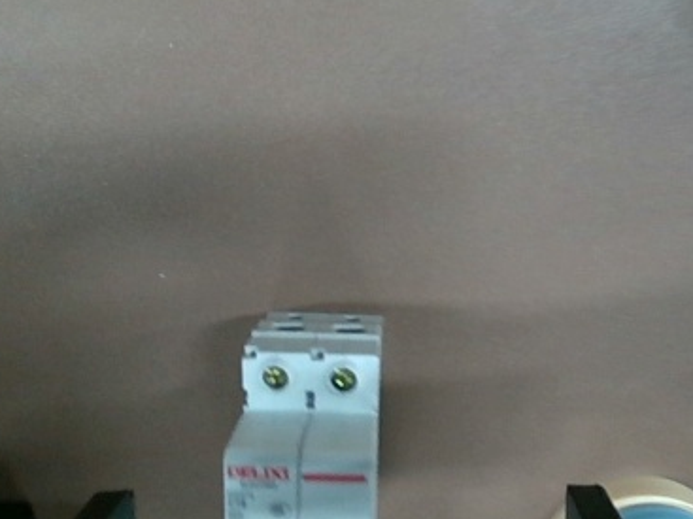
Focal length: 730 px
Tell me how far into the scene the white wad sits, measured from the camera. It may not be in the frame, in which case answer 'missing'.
missing
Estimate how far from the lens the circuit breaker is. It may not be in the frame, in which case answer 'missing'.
Maybe 0.177 m.
